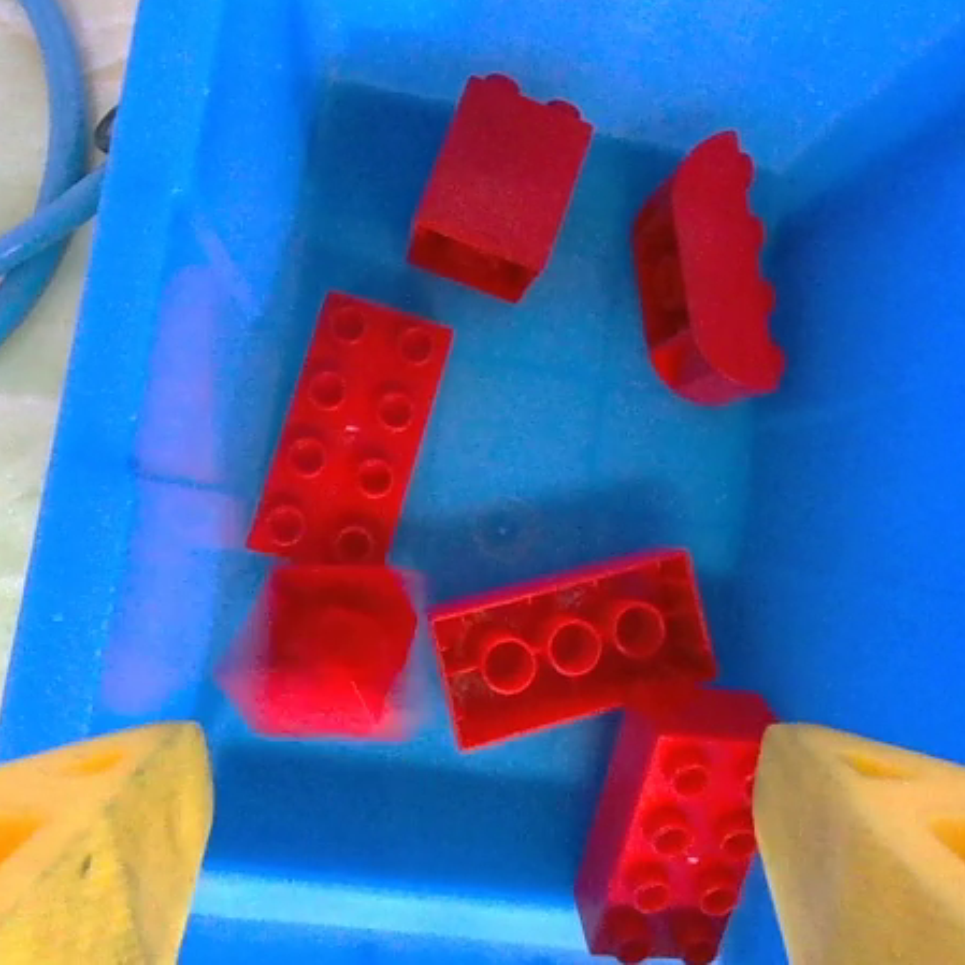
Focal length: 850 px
Give the lateral move that would center the gripper on the red plastic studded bricks seen at x=353, y=428.
1: right: 3.0 cm
2: left: 3.0 cm
Answer: 2
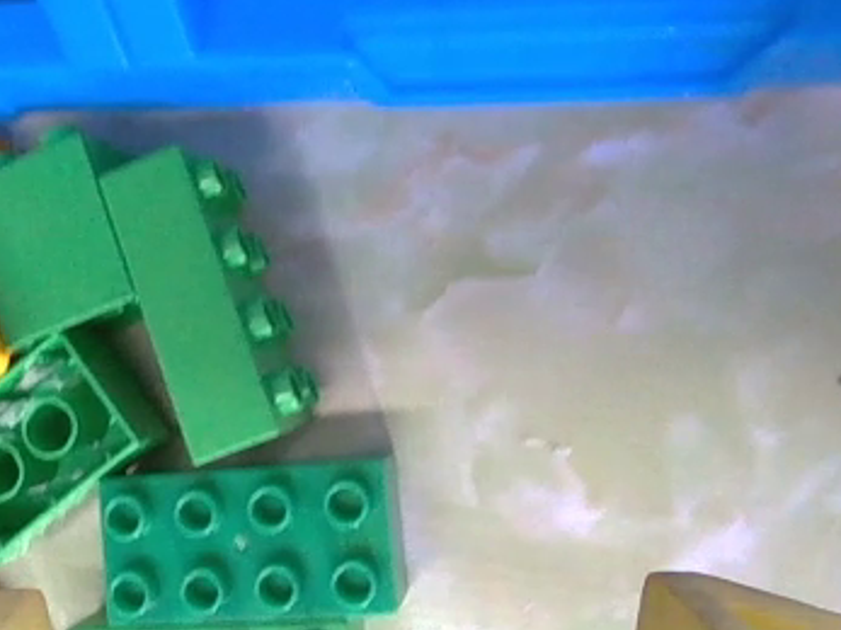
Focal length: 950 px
Give the lateral move that would center the gripper on the green bricks.
Answer: Left: 1.9 cm.
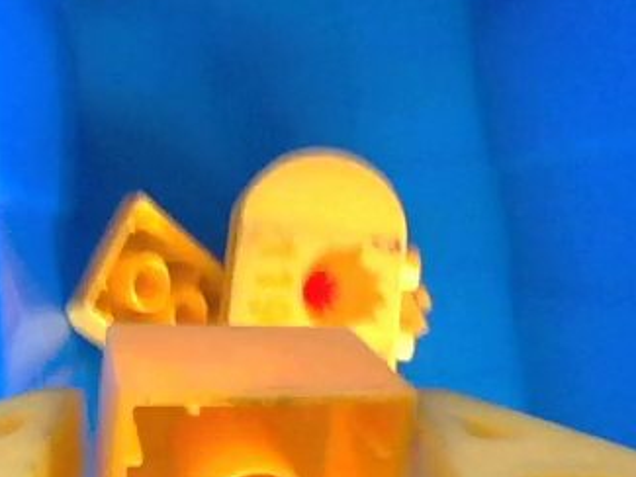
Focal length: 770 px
Give the lateral move that would center the gripper on the yellow brick seen at x=255, y=472.
Answer: Right: 0.2 cm.
